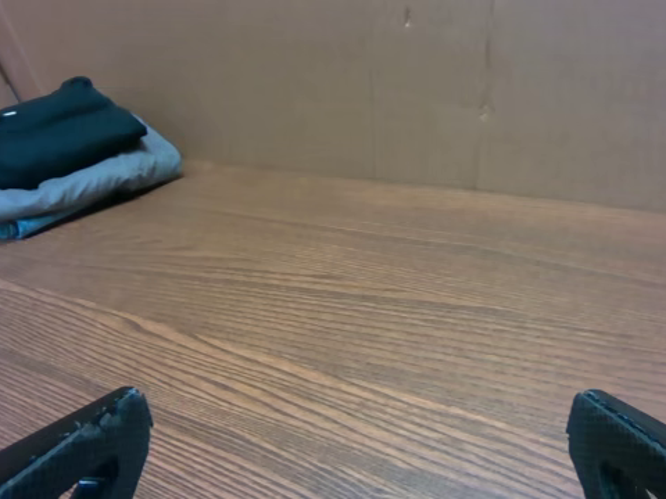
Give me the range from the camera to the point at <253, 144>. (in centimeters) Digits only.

73.9

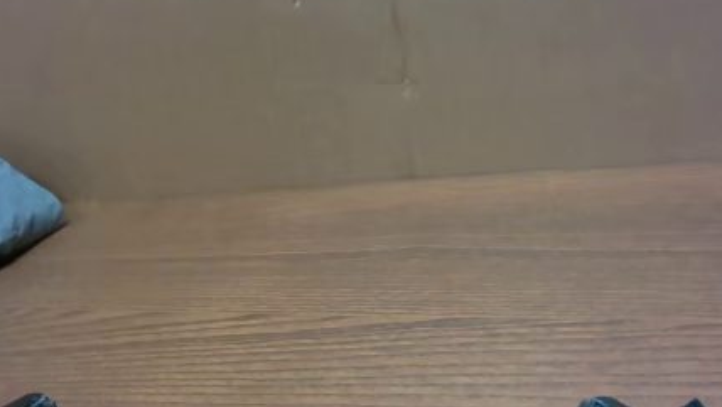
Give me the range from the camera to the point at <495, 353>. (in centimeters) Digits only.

36.6

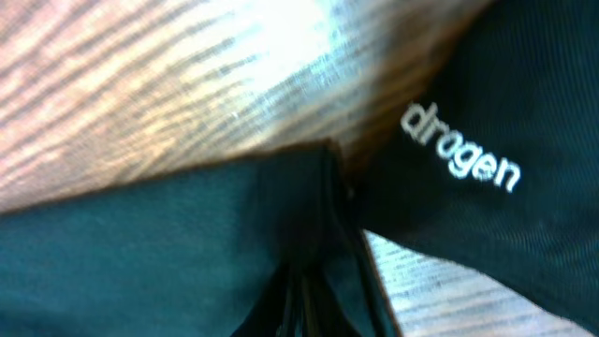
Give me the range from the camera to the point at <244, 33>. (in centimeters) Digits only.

8.7

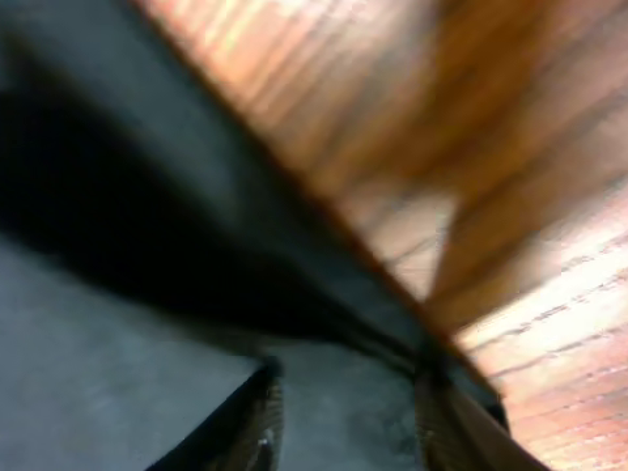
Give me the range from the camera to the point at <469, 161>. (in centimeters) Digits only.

6.7

